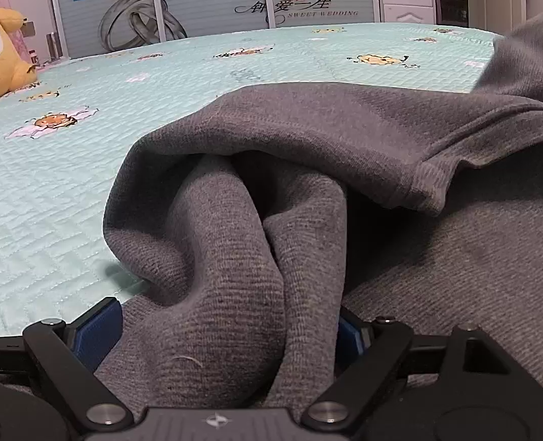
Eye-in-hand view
Seen from the camera, which is farther off, the surface at (x=112, y=27) or the surface at (x=306, y=310)?
the surface at (x=112, y=27)
Which is closer: the surface at (x=253, y=47), the surface at (x=114, y=244)?
the surface at (x=114, y=244)
Which one is closer to the lens, the surface at (x=23, y=320) or the surface at (x=219, y=207), in this image?
the surface at (x=219, y=207)
please estimate depth for the surface at (x=124, y=240)
~15.3 cm
Compute the norm of the vector from the surface at (x=112, y=27) to the surface at (x=114, y=244).
~240.4 cm
